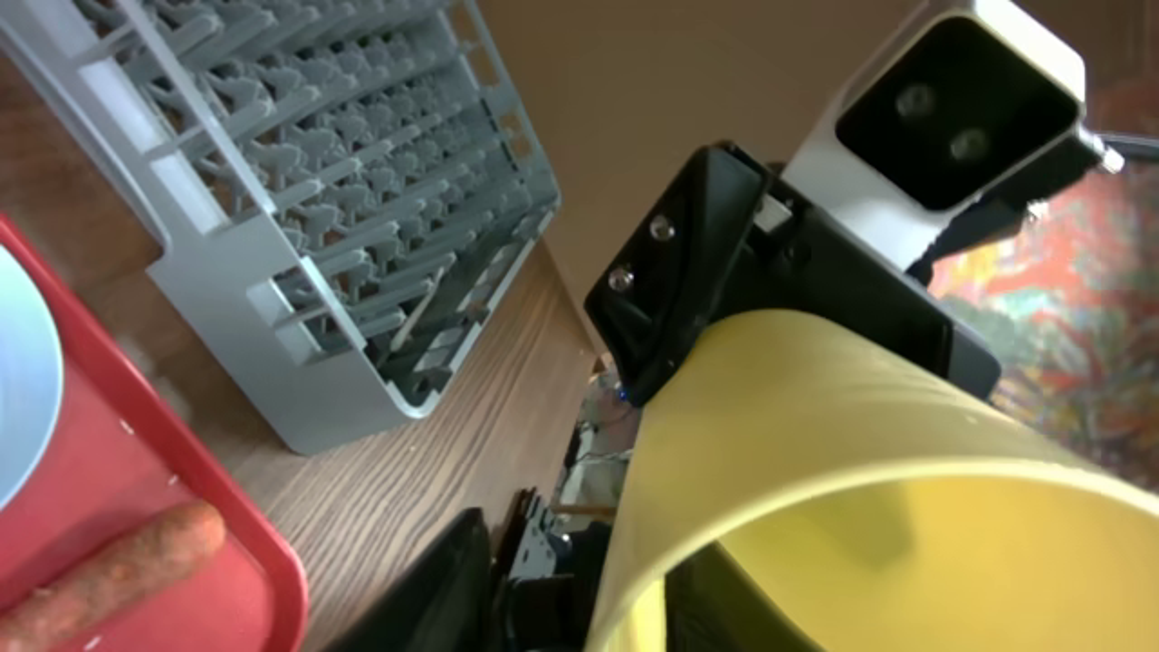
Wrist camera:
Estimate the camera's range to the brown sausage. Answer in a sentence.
The brown sausage sits about 295 millimetres away.
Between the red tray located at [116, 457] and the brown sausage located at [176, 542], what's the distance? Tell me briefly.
Straight line: 62 millimetres.
